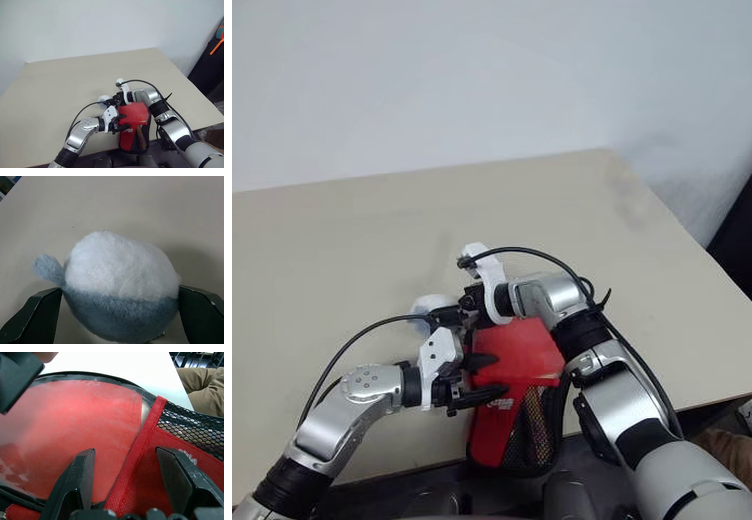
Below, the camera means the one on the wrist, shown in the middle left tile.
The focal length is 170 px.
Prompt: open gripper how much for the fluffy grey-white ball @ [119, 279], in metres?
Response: 0.066 m

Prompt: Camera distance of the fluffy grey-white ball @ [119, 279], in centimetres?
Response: 8.3 cm

